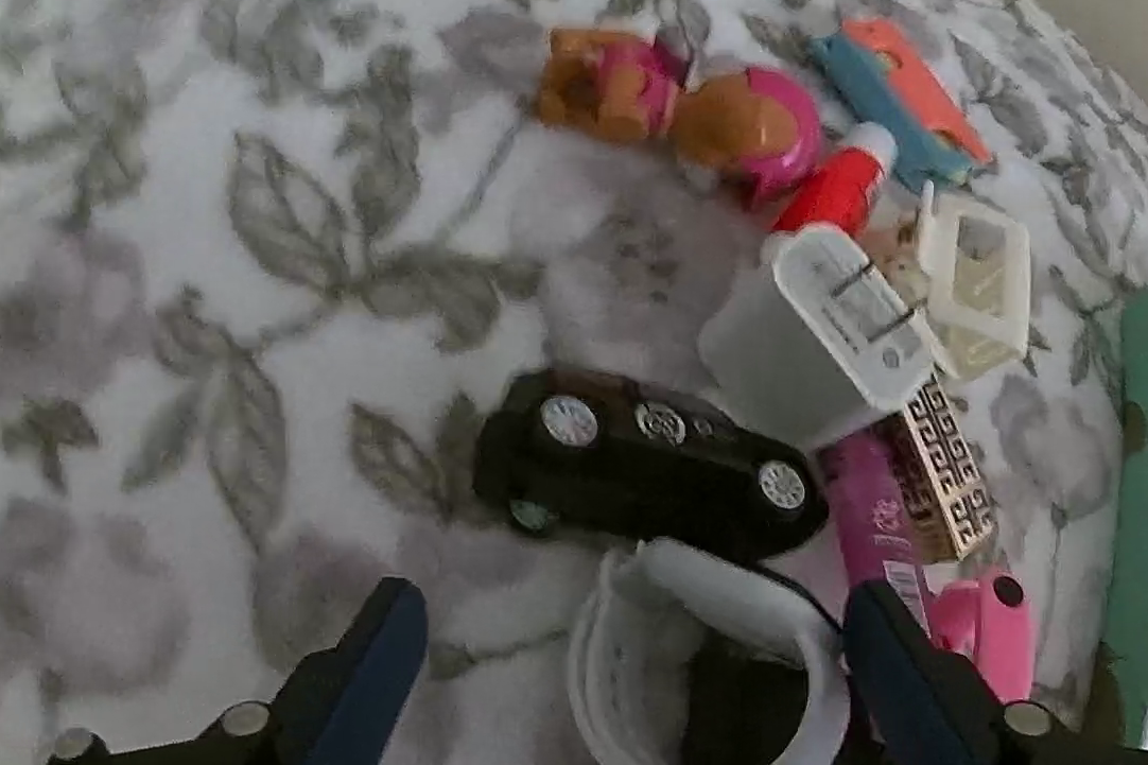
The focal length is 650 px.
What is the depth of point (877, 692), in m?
0.089
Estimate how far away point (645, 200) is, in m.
0.172
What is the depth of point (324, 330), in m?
0.139
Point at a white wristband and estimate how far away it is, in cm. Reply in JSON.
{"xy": [707, 685], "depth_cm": 13.2}
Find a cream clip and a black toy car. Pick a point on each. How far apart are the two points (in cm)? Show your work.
Cream clip: at (976, 292), depth ≈ 16.7 cm
Black toy car: at (643, 461), depth ≈ 12.0 cm
Offset across the image ≈ 10.7 cm
Depth offset = 16.7 - 12.0 = 4.7 cm
Distance = √(offset across the image² + depth offset²) = √(10.7² + 4.7²) = 11.7 cm
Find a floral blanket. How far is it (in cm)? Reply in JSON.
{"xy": [155, 280], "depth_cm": 12.9}
